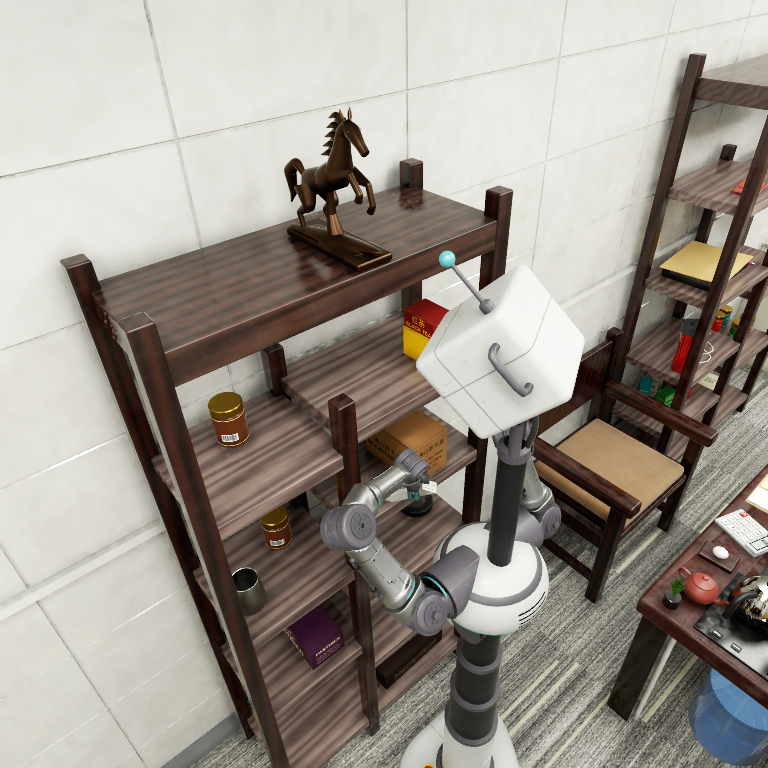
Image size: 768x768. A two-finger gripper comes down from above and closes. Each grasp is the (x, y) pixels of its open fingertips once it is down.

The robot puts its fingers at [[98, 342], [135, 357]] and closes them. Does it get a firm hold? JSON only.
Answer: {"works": false, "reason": "slips"}

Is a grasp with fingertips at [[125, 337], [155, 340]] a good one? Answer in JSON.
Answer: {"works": false, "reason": "too_narrow"}

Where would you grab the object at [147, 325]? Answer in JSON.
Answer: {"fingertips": [[119, 346], [160, 330]]}

